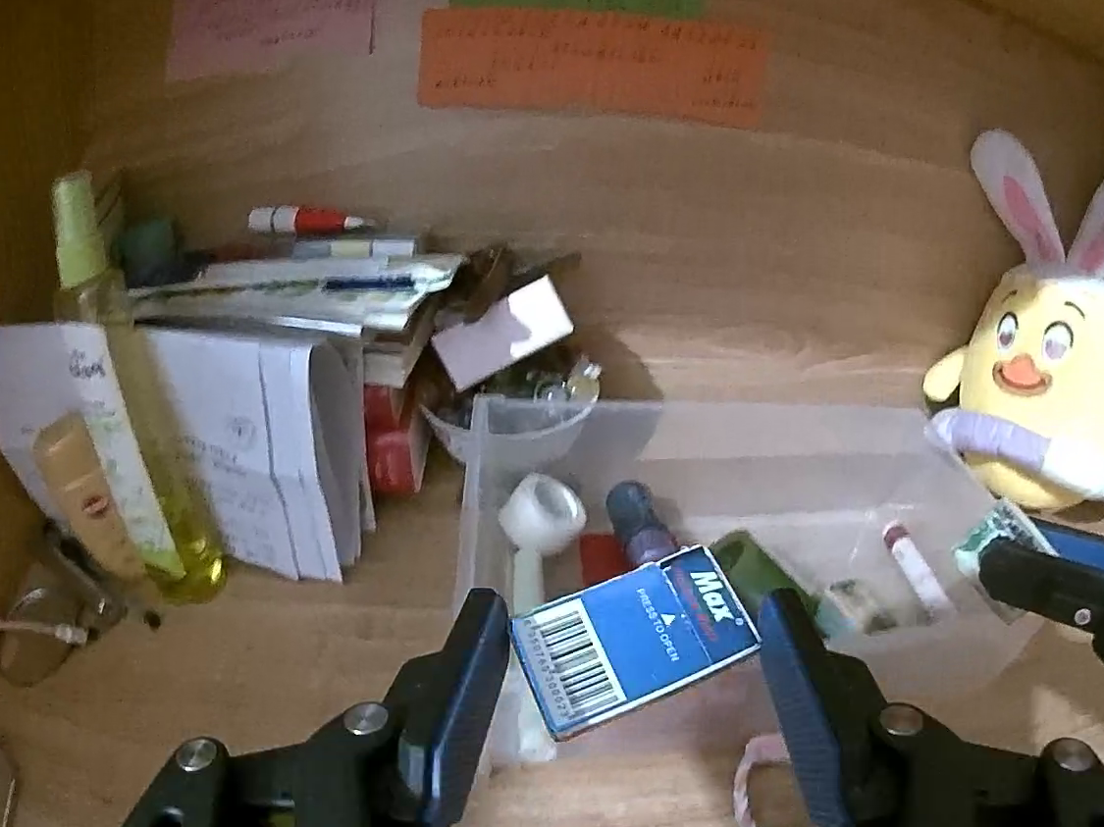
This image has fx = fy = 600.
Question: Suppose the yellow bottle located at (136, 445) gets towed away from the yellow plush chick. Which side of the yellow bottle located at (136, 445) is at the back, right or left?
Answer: right

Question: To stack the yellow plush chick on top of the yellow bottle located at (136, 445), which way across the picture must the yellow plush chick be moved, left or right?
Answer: left

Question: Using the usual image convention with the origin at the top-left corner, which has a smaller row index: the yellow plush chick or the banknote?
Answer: the yellow plush chick

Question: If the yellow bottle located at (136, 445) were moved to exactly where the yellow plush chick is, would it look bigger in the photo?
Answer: no

